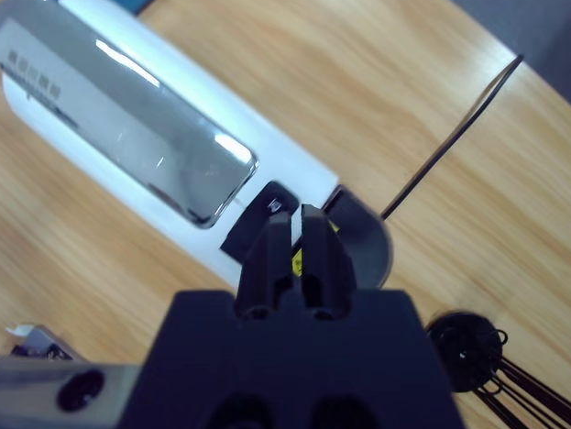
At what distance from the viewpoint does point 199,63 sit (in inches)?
14.46

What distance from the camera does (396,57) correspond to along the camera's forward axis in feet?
1.183

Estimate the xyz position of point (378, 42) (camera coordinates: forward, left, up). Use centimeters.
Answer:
(36.2, -12.1, 22.4)

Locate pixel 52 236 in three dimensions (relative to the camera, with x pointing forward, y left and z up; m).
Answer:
(0.369, 0.315, -0.029)

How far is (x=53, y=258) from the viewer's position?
36.9cm

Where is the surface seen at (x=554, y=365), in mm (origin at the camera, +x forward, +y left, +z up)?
(352, -378, -212)

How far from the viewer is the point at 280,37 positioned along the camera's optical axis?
0.365 meters

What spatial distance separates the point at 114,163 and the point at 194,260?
23.3 cm

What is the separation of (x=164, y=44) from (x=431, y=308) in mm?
400

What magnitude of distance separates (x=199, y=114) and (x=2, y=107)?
421mm

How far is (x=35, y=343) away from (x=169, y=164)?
0.404m

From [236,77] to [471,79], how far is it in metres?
0.307

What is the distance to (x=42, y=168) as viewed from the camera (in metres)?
0.370

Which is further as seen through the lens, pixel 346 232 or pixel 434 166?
pixel 434 166

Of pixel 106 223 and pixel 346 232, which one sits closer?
pixel 346 232

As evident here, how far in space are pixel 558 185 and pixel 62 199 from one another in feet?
2.187

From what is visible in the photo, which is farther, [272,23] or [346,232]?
[272,23]

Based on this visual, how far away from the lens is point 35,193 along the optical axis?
0.370 meters

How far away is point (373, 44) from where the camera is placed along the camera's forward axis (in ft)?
1.187

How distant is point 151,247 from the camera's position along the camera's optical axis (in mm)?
366

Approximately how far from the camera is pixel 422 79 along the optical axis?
1.178 ft
